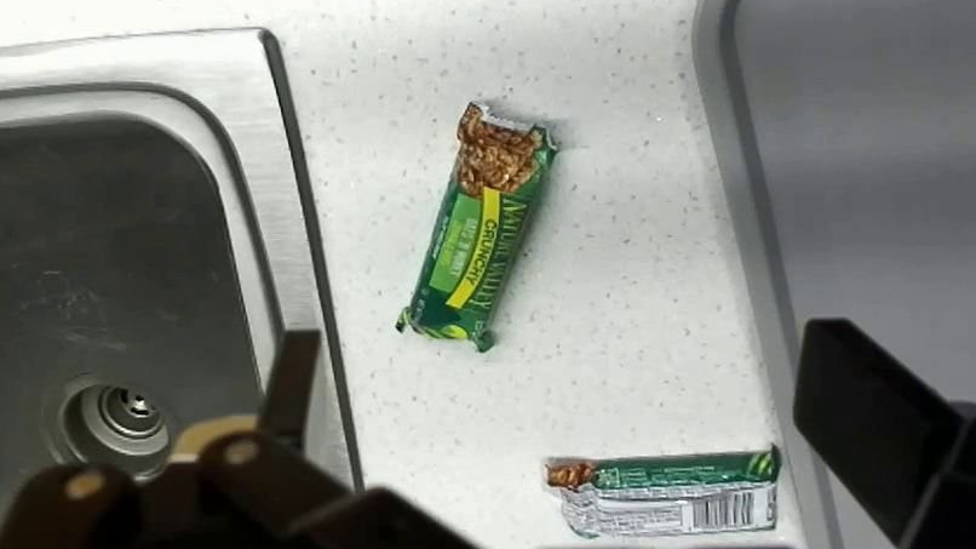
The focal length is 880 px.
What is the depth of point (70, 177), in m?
0.603
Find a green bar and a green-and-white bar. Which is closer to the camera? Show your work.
Green bar: at (478, 234), depth ≈ 42.7 cm
Green-and-white bar: at (678, 493), depth ≈ 48.7 cm
Compare the depths: 42.7 < 48.7
Closer: green bar
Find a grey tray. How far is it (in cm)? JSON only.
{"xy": [933, 161], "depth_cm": 41.0}
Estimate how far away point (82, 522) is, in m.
0.099
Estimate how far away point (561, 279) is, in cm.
45.9
